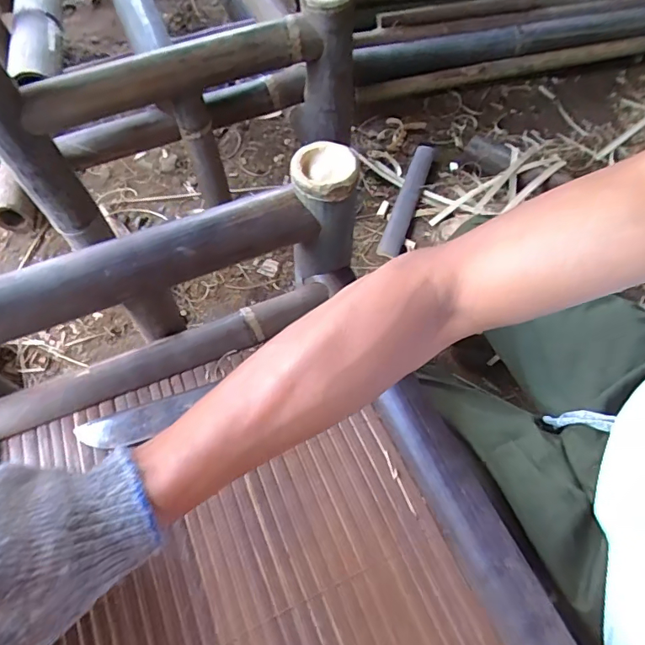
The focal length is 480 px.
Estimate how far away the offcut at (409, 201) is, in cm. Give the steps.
Edge pixels: (429, 145), (386, 257)
Actual span ≈ 27.3 cm
Apparent span = √((429 − 386)² + (257 − 145)²) = 120 px
Depth = focal length × actual span / apparent span = 480 × 27.3 / 120 = 109.2 cm
